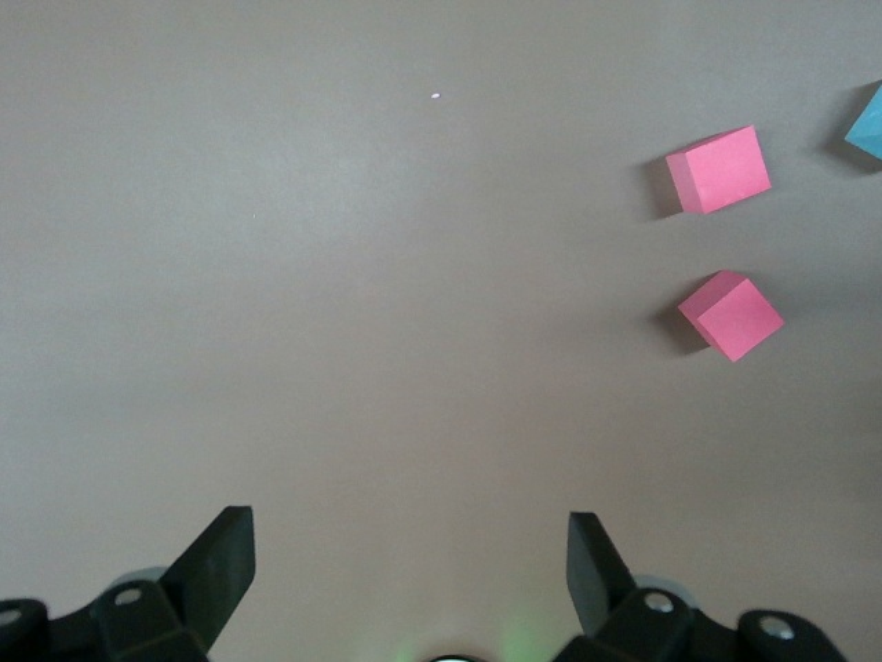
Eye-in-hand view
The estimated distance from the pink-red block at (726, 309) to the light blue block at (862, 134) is 20.1cm.
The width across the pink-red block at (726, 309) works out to 6.5cm.
